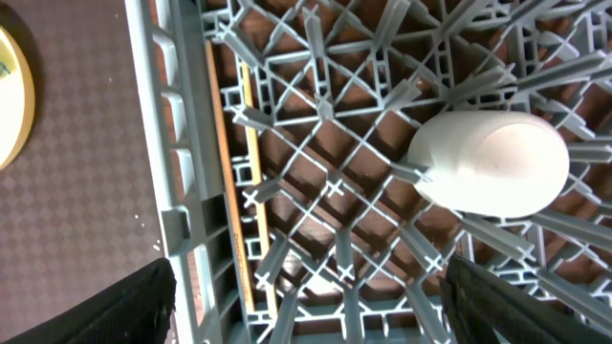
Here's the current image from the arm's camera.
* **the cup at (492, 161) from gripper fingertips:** 12.9 centimetres.
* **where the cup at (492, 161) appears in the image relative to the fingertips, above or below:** Above.
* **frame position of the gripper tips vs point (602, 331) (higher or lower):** Higher.
